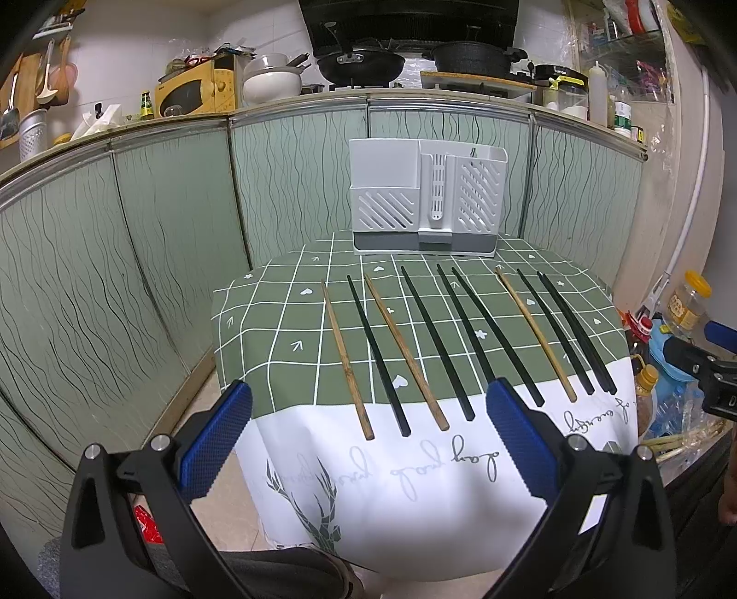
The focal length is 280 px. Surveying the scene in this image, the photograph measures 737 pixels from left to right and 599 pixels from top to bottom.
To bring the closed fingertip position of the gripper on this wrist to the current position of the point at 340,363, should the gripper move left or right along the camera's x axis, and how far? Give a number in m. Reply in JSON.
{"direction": "left", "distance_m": 0.026}

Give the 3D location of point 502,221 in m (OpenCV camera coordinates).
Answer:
(0.390, -0.241, 0.733)

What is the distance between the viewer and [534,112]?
52.2 centimetres

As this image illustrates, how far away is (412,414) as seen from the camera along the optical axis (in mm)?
214

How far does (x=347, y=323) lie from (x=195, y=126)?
29.14 inches

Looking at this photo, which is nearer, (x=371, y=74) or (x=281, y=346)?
(x=281, y=346)

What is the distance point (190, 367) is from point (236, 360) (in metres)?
0.569

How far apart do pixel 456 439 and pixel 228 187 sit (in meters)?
0.932

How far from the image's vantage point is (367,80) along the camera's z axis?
78.2cm

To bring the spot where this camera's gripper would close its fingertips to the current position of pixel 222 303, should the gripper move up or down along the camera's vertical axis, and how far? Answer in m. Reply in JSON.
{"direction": "up", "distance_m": 0.036}

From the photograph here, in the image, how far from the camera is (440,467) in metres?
0.171

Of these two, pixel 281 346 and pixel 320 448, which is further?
pixel 281 346

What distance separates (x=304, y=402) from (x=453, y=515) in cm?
14.7

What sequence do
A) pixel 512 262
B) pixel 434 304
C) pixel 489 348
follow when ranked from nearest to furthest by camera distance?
pixel 489 348, pixel 434 304, pixel 512 262

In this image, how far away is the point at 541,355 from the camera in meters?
0.258

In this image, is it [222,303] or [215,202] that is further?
[215,202]

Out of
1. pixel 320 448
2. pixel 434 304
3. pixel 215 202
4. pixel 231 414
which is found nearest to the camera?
pixel 231 414

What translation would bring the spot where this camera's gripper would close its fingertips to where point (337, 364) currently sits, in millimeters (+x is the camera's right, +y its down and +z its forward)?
(-28, 21, 129)

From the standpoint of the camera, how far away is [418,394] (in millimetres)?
231

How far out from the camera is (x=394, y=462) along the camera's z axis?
178 mm

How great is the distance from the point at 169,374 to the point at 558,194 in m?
1.194

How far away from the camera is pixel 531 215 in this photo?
0.688 m

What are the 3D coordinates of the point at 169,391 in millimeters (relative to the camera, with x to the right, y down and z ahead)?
(-543, 236, 609)

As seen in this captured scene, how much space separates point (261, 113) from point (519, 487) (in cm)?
97.4

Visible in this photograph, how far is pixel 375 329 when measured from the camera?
0.300 m

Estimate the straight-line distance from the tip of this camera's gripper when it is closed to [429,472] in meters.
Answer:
0.100

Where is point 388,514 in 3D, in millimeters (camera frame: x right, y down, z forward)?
(14, 140, 152)
